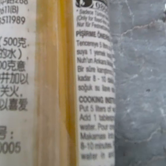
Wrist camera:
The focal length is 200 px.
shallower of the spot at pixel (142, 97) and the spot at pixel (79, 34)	The spot at pixel (79, 34)
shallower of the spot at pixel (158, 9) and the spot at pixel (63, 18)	The spot at pixel (63, 18)
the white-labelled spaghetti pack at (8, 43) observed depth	6.6 centimetres
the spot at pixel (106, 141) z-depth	7.4 centimetres
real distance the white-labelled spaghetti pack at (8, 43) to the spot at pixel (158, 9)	9.0 centimetres
